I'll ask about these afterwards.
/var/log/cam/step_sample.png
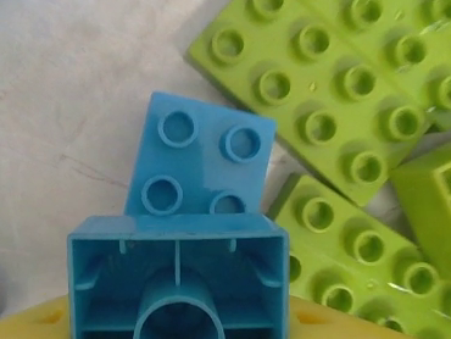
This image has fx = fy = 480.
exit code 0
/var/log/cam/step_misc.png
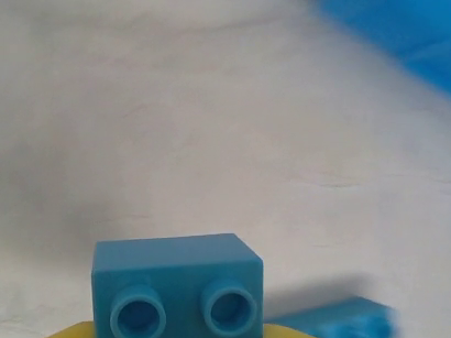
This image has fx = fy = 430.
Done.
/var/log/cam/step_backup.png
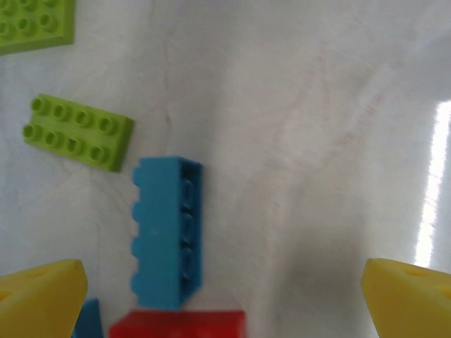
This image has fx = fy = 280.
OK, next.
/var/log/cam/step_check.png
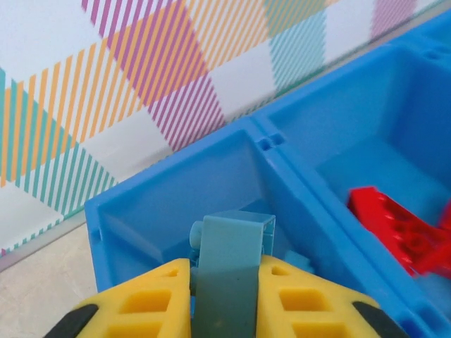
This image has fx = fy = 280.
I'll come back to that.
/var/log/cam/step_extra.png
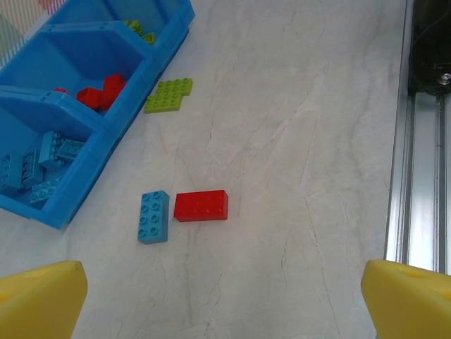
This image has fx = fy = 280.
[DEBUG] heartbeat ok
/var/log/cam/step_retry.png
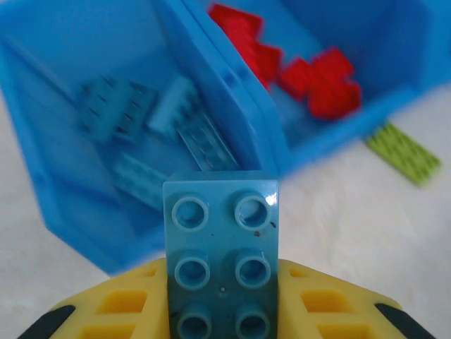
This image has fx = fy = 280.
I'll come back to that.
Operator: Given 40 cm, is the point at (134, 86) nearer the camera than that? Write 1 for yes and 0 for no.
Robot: 1
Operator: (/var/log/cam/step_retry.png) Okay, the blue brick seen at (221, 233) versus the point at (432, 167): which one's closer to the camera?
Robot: Between the blue brick seen at (221, 233) and the point at (432, 167), the one that comes first in depth is the blue brick seen at (221, 233).
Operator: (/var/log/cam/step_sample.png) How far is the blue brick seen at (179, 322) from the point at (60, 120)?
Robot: The blue brick seen at (179, 322) and the point at (60, 120) are 7.1 cm apart.
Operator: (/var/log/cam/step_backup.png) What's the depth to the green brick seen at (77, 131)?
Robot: The green brick seen at (77, 131) is at a depth of 15.6 cm.
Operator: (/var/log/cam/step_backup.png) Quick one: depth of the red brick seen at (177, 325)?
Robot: The red brick seen at (177, 325) has a depth from the camera of 12.6 cm.
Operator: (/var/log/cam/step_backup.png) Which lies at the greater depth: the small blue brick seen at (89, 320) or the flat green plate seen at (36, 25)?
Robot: Comparing how far the small blue brick seen at (89, 320) and the flat green plate seen at (36, 25) are from the camera, the farther is the flat green plate.
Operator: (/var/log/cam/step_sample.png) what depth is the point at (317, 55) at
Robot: The point at (317, 55) lies at roughly 12.6 cm from the camera.
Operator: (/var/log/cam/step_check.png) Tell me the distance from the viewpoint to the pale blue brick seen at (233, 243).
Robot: The depth of the pale blue brick seen at (233, 243) is 8.3 cm.
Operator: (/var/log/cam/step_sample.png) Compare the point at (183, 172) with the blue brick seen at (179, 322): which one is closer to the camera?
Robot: When the point at (183, 172) and the blue brick seen at (179, 322) are compared by distance to the camera, the closer is the blue brick seen at (179, 322).
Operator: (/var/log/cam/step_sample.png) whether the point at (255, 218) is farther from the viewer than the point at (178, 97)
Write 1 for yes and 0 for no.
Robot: 0
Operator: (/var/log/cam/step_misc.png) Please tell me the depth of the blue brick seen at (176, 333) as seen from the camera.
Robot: The blue brick seen at (176, 333) appears at a camera distance of 7.3 cm.
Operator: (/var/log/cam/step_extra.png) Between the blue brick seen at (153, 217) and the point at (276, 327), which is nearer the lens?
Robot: Of the point at (276, 327) and the blue brick seen at (153, 217), the shallower in depth is the point at (276, 327).
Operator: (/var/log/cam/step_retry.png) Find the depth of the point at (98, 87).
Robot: The distance between the lens and the point at (98, 87) is 27.4 cm.
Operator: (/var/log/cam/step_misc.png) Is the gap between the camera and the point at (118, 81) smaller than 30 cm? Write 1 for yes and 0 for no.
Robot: 1
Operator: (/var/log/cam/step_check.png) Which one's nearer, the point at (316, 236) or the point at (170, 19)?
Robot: Between the point at (316, 236) and the point at (170, 19), the one more in the foreground is the point at (316, 236).
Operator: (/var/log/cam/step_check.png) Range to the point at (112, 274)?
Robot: Relative to the camera, the point at (112, 274) sits at a depth of 18.4 cm.
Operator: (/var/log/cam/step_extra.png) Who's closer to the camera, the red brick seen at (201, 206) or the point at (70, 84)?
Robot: Comparing the red brick seen at (201, 206) and the point at (70, 84), the smaller distance from the camera belongs to the red brick seen at (201, 206).
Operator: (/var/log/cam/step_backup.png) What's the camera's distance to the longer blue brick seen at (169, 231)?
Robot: The estimated depth of the longer blue brick seen at (169, 231) from the camera is 11.5 cm.
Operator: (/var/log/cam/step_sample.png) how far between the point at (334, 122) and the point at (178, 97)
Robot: The point at (178, 97) lies at a distance from the point at (334, 122) of about 4.2 cm.
